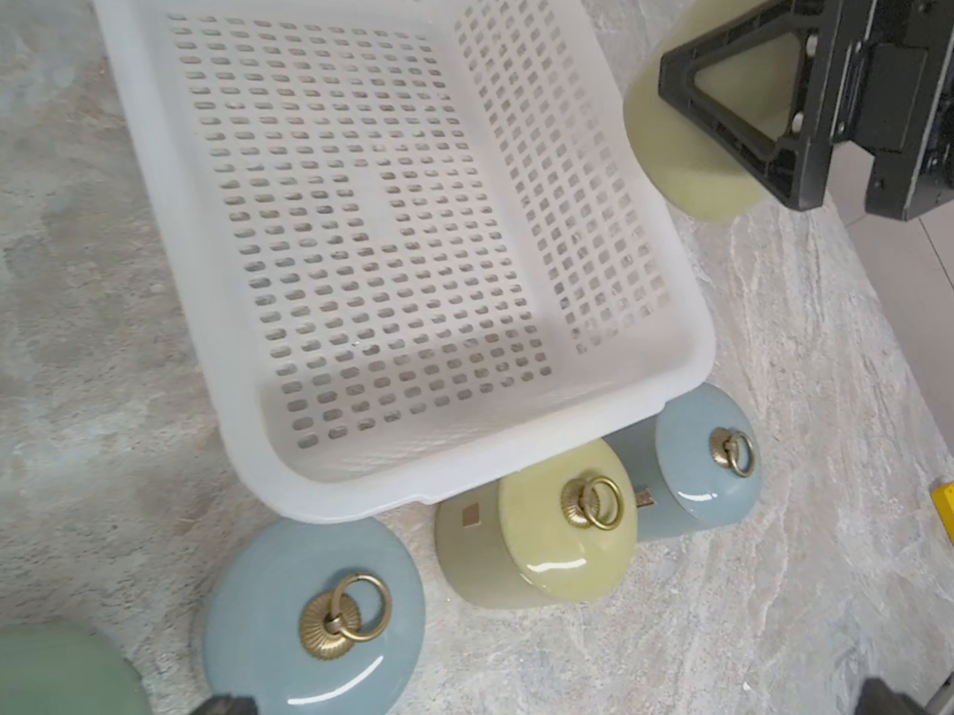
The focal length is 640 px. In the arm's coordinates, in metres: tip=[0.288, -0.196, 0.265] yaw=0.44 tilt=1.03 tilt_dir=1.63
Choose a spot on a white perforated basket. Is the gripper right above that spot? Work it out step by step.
White perforated basket: pixel (365, 196)
Spot straight below the gripper: (311, 698)
Error right in the image: about 0.006 m
Error up in the image: about 0.256 m
Image right, in the arm's axes = (cos(yaw), sin(yaw)) = (cos(0.44), sin(0.44)) = (0.905, 0.426)
Image up, in the arm's axes = (-sin(yaw), cos(yaw)) = (-0.426, 0.905)
Move = error right * image right + error up * image up = 0.006 * (0.905, 0.426) + 0.256 * (-0.426, 0.905) = (-0.104, 0.234) m
Goal = tip + move = (0.288, -0.196) + (-0.104, 0.234) = (0.184, 0.038) m
Length of the move = sqrt((-0.104)^2 + 0.234^2) = 0.256 m
Lined up (within 0.02 m)? 0.256 >= 0.02, so no
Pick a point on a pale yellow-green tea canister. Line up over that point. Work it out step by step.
Pale yellow-green tea canister: pixel (685, 174)
Spot straight below the gripper: (311, 698)
Error right in the image: about 0.109 m
Error up in the image: about 0.193 m
Image right, in the arm's axes = (cos(yaw), sin(yaw)) = (cos(0.44), sin(0.44)) = (0.905, 0.426)
Image up, in the arm's axes = (-sin(yaw), cos(yaw)) = (-0.426, 0.905)
Move = error right * image right + error up * image up = 0.109 * (0.905, 0.426) + 0.193 * (-0.426, 0.905) = (0.016, 0.221) m
Goal = tip + move = (0.288, -0.196) + (0.016, 0.221) = (0.304, 0.025) m
Length of the move = sqrt(0.016^2 + 0.221^2) = 0.222 m
Lined up already (within 0.02 m)? 0.222 >= 0.02, so no
